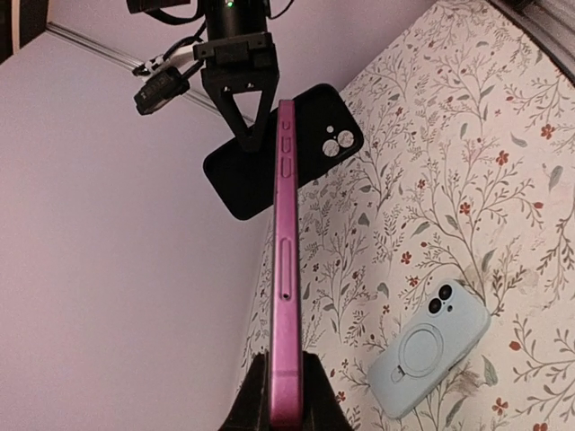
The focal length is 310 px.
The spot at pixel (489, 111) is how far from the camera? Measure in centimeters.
31.6 cm
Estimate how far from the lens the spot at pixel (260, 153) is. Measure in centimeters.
29.5 cm
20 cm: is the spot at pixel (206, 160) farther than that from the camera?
yes
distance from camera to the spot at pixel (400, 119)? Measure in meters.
0.485 m
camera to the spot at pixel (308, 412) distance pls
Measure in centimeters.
6.5 cm
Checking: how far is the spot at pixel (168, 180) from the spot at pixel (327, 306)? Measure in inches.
20.2 in
